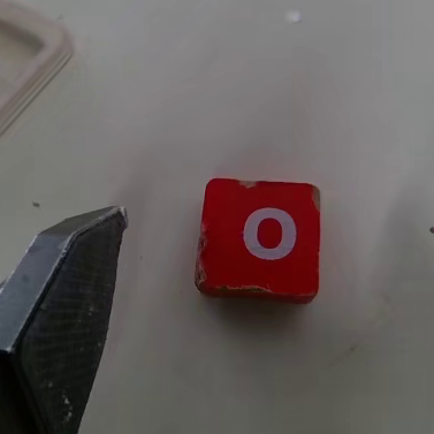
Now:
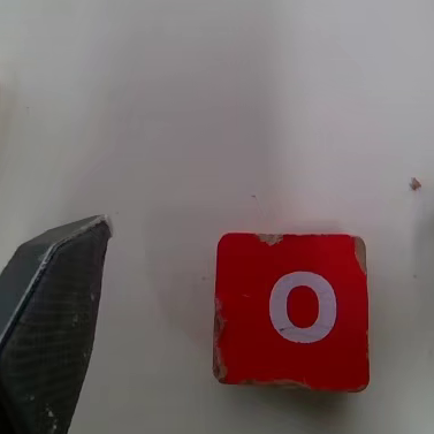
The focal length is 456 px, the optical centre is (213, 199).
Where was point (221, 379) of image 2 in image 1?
moved
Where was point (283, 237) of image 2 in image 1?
moved
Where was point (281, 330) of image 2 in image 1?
moved
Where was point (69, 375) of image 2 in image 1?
on the gripper
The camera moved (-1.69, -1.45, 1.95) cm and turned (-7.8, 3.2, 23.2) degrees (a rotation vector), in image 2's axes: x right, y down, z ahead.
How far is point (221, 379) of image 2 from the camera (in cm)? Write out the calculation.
Same point in image 1: it moved, so can't triangulate
Depth ≈ 9.0 cm
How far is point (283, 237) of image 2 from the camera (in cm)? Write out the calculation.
Same point in image 1: it moved, so can't triangulate
Depth ≈ 9.5 cm
